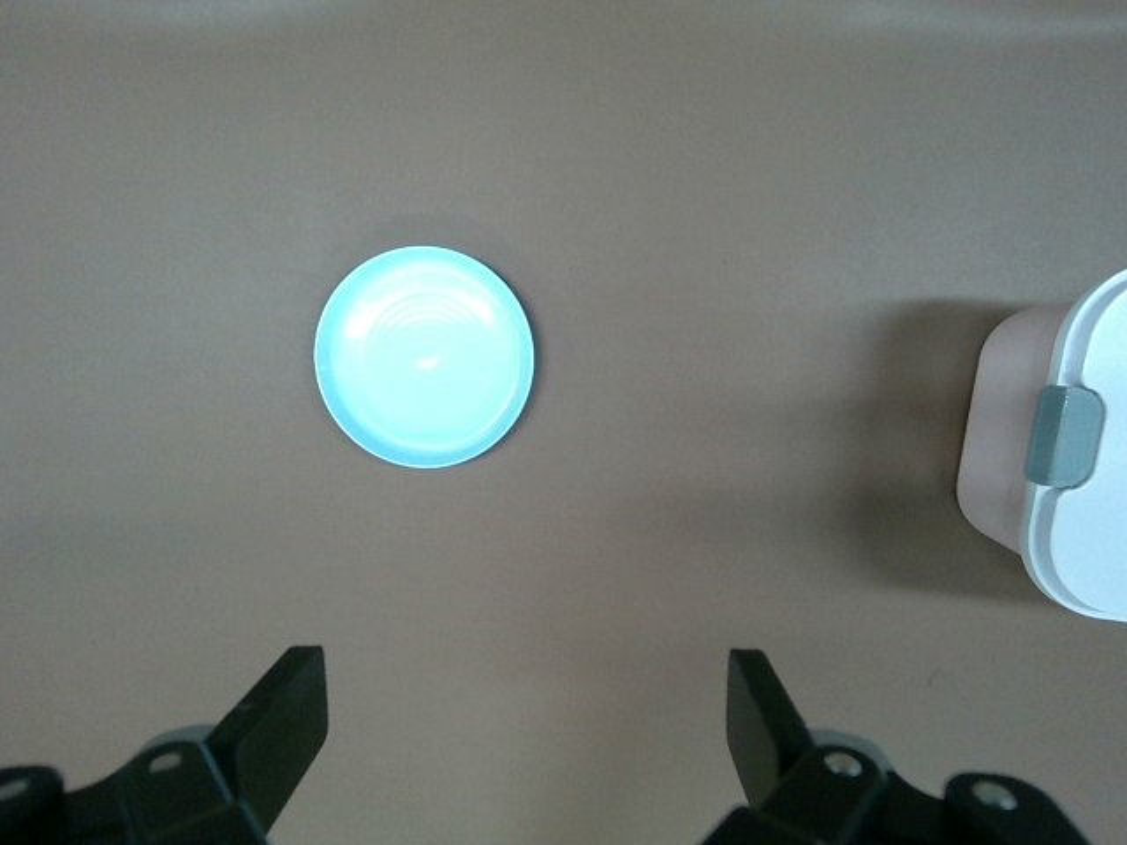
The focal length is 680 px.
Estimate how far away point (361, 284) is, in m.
0.578
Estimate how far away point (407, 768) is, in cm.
63.8
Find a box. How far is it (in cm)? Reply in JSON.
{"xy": [1075, 477], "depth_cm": 43.6}
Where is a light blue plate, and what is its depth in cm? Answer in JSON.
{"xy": [425, 358], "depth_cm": 58.8}
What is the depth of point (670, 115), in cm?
56.4
